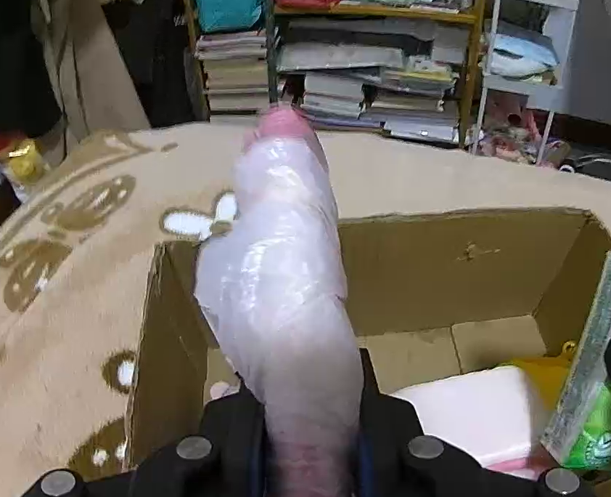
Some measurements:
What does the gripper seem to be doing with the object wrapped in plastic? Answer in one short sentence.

It seems to be holding the wrapped object over the box, either putting it in or taking it out.

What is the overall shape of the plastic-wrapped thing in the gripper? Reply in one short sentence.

It is long and roughly cylindrical, with a bulge on its left side.

Which object has the greater depth, the open cardboard box at (x=460, y=260) or the surface at (x=78, y=246)?

The surface at (x=78, y=246) is further away.

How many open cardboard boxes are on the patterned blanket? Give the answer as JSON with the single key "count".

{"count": 1}

